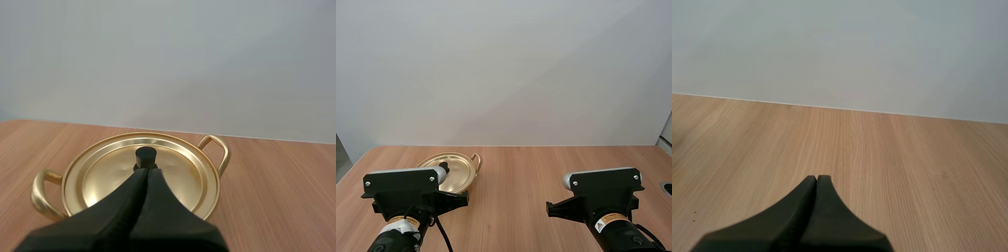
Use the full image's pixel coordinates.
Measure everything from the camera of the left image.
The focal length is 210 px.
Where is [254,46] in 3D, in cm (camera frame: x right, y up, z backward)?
(14.6, 13.9, -35.7)

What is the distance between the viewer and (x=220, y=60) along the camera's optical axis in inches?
14.56

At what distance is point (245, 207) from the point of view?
0.285 m

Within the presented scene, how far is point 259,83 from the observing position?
0.391m

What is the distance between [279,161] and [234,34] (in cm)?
24.7

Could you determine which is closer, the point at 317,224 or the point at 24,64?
the point at 317,224

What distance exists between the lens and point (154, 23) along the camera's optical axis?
341 millimetres

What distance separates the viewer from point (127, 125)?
0.445 metres

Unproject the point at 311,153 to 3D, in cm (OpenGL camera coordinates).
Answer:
(28.9, -5.8, -41.8)

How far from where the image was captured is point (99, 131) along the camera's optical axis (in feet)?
1.395

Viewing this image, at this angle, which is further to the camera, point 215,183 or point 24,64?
point 24,64

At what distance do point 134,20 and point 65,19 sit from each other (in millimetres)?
116

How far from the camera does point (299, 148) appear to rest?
1.413ft

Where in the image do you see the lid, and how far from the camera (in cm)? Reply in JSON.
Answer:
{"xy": [178, 179], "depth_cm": 22.2}

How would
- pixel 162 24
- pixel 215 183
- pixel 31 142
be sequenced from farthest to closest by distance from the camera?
pixel 31 142, pixel 162 24, pixel 215 183

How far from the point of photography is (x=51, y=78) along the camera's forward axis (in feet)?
1.297

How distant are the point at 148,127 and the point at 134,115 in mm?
41

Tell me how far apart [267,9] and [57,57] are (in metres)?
0.376
